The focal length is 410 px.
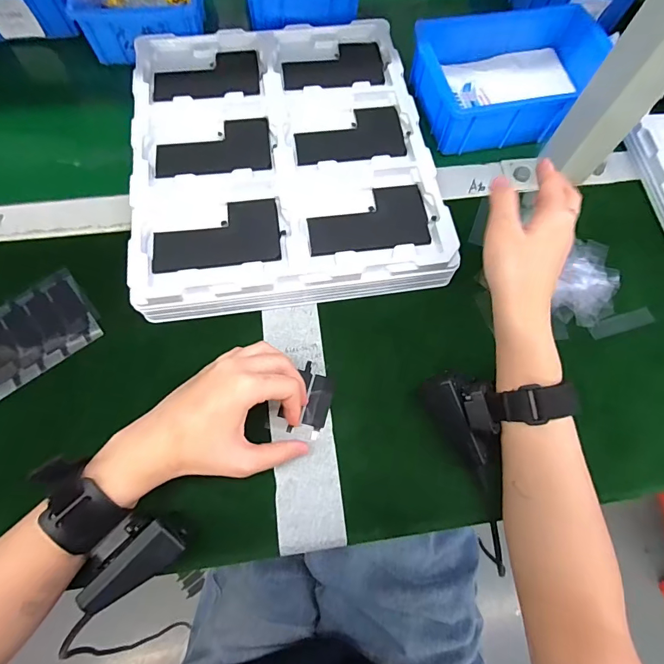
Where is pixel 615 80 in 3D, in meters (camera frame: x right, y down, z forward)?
(0.230, -0.204, 0.329)

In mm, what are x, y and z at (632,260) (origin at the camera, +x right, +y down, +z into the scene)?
(300, -72, 411)

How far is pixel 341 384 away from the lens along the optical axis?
347 mm

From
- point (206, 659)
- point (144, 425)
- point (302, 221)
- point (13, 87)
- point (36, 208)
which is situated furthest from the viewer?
point (13, 87)

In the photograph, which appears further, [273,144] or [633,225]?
[633,225]

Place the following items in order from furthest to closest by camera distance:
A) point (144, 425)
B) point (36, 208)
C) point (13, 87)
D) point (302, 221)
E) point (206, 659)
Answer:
point (13, 87)
point (206, 659)
point (36, 208)
point (302, 221)
point (144, 425)

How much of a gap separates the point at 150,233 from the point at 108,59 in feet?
0.872

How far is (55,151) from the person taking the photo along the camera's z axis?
2.118 ft

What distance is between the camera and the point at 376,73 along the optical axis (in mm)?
433

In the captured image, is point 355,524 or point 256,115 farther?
point 256,115

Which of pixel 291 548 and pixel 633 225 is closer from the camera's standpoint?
pixel 291 548

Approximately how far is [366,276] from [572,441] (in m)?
0.194

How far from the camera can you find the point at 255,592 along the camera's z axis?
0.452 meters

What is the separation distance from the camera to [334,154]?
0.390 metres

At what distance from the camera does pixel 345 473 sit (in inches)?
12.85

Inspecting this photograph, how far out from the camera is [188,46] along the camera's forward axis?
434mm

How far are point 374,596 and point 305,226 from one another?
37.1 centimetres

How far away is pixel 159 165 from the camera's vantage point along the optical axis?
37.7cm

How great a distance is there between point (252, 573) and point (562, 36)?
0.697 meters

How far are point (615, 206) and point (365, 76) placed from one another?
0.301 metres

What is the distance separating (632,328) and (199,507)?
15.85 inches

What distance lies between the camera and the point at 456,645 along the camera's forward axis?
1.359ft

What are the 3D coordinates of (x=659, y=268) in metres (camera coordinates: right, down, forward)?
(0.323, -0.063, 0.405)
